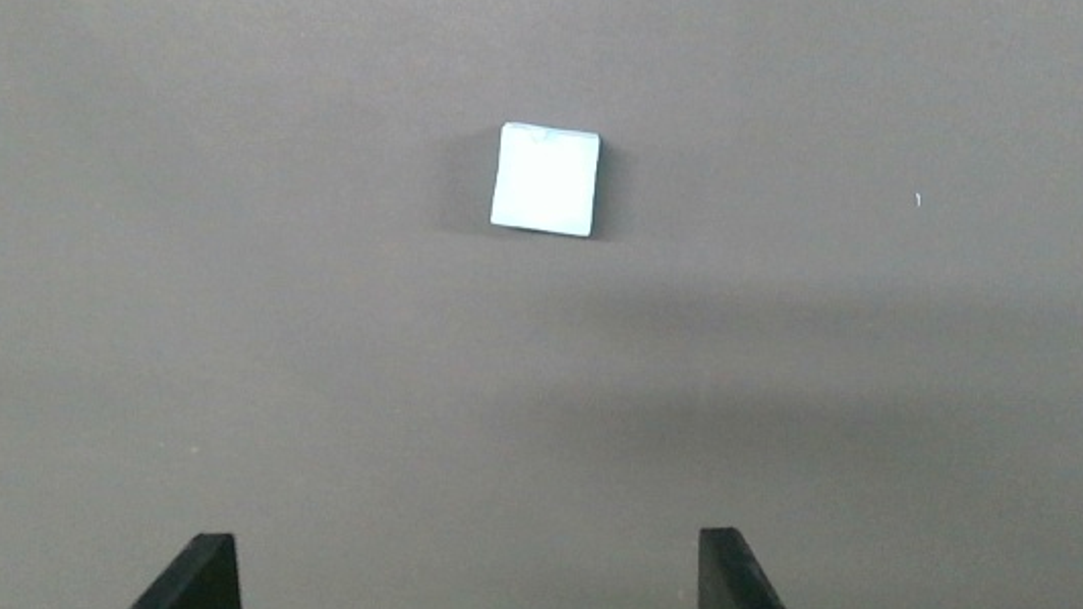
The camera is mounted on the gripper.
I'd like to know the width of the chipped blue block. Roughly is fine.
That'd be about 6 cm.
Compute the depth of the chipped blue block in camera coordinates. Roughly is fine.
About 51 cm.
